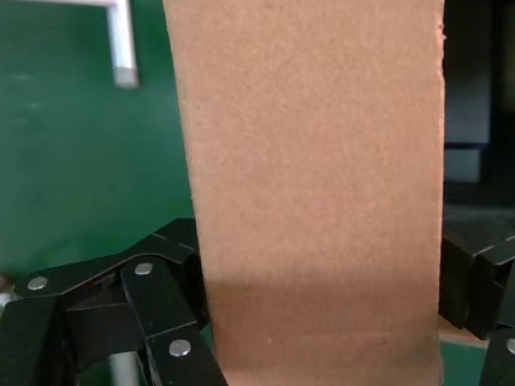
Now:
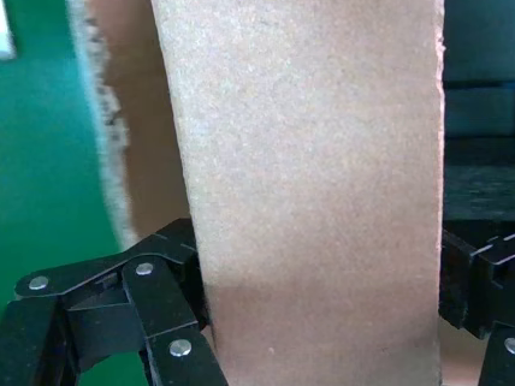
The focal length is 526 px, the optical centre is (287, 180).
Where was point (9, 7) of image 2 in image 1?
[135, 49]
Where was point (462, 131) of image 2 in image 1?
hidden
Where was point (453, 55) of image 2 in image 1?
hidden
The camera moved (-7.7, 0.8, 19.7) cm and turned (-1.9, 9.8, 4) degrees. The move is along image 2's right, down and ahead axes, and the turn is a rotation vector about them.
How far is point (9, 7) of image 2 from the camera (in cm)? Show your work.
Match in image 1: (135, 49)
Lens distortion: small
With the camera's turn undone = (135, 49) rotated by (1.9, -9.8, -4) degrees = (19, 36)
Shift in y = 36 - 7 = 29 px
Pixels from centre = 36 - 180 = -144 px
Depth = (focal length * move down - pixels from centre * move ahead) / shift = (526 * 0.8 - (-144) * 19.7) / 29 = (420.8 - (-2836.8)) / 29 = 3257.6 / 29 = 112.3 cm
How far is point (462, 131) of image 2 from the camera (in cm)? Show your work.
Match in image 1: hidden, so can't triangulate
Depth by eye: about 43.2 cm
